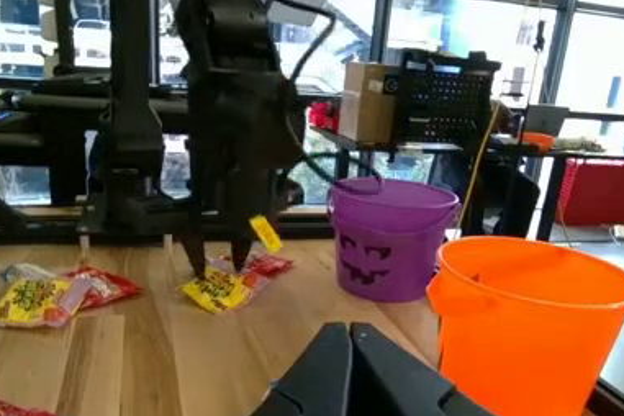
Required end-effector translation to the orange bucket at [542, 346]? Reply in plain English. -> 14.6 cm right, 12.4 cm down and 21.1 cm forward from the fingertips.
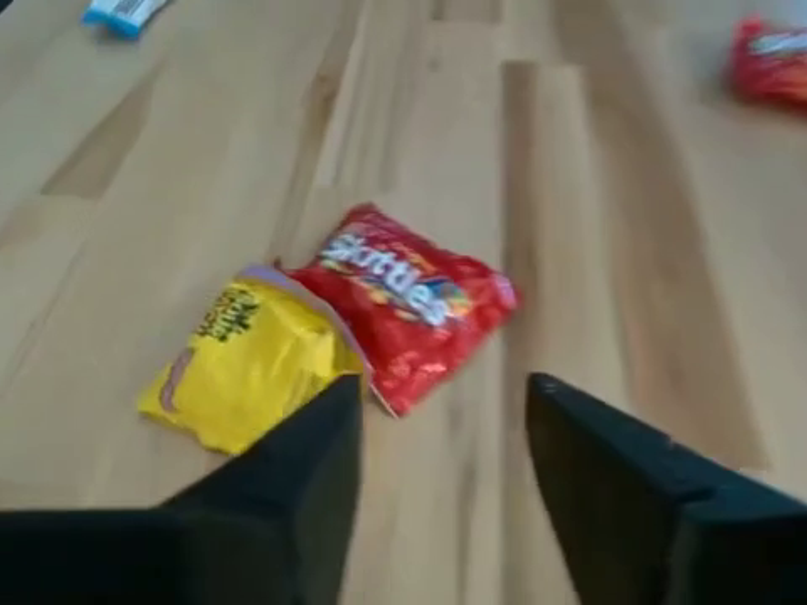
Required end-effector translation to the red packet at [802, 68]? Reply in plain English. -> 19.6 cm right, 7.1 cm up and 20.9 cm forward from the fingertips.
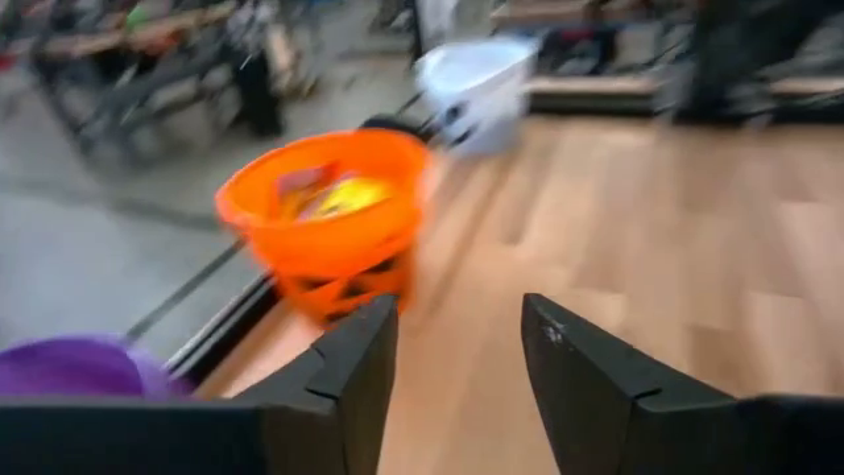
Required end-effector translation to the purple bucket at [77, 364]? Reply in plain English. -> 17.7 cm left, 7.0 cm down and 7.3 cm forward from the fingertips.
